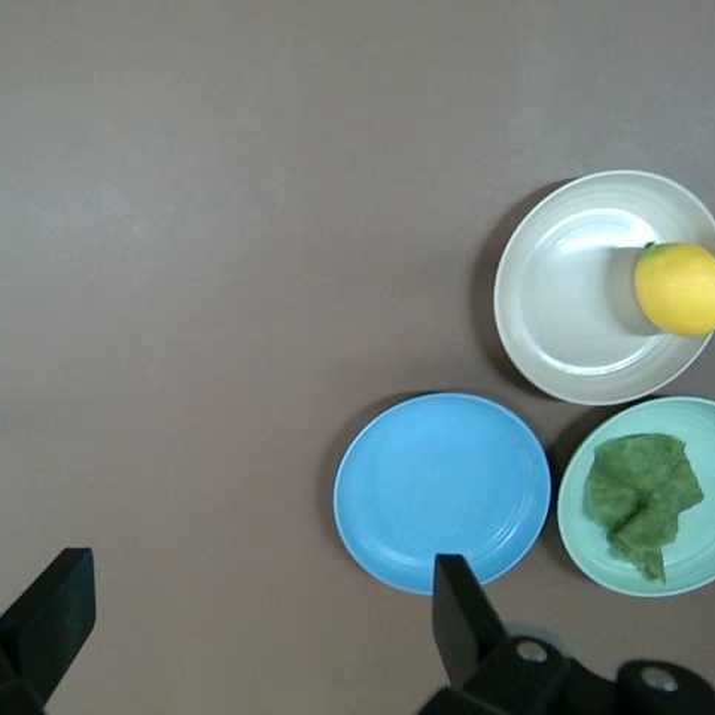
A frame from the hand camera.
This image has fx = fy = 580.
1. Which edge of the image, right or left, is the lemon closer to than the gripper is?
Right
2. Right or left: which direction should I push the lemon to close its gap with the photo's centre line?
Left
